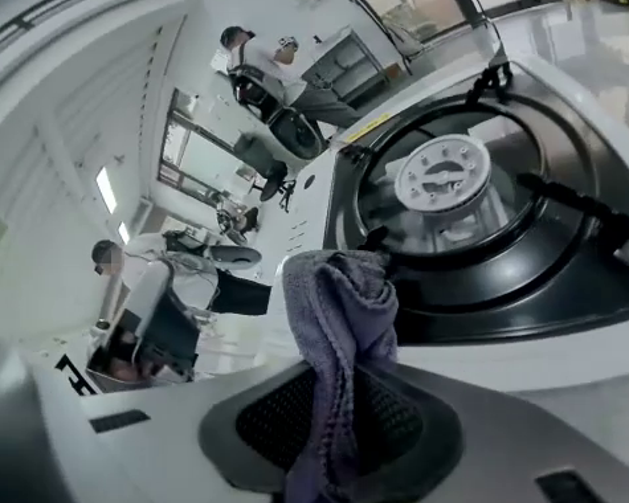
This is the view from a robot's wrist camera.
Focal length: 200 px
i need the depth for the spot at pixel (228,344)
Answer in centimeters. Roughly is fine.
That's 301cm.

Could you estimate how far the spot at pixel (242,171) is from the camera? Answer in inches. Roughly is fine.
Estimated at 159in.

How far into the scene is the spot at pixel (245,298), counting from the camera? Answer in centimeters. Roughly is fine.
Looks like 172cm.

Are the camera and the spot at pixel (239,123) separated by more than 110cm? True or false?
True

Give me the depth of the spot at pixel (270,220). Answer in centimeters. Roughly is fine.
It's 343cm away.

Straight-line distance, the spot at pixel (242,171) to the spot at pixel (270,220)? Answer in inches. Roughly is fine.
Close to 60in.

